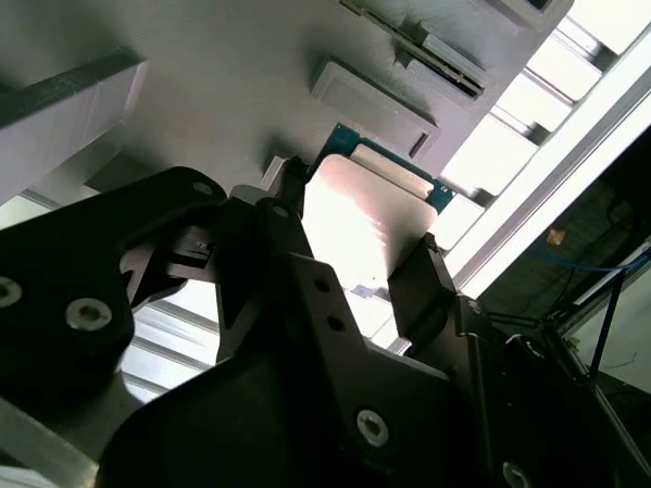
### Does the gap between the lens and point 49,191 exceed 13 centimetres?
Yes.

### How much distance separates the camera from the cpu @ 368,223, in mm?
The cpu @ 368,223 is at a depth of 147 millimetres.

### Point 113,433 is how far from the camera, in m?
Point 113,433 lies at roughly 0.060 metres from the camera.

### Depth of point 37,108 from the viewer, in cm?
Point 37,108 has a depth from the camera of 12.1 centimetres.

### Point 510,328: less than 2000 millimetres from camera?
Yes.

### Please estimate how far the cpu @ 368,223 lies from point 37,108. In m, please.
The 3D distance between the cpu @ 368,223 and point 37,108 comes to 0.106 metres.

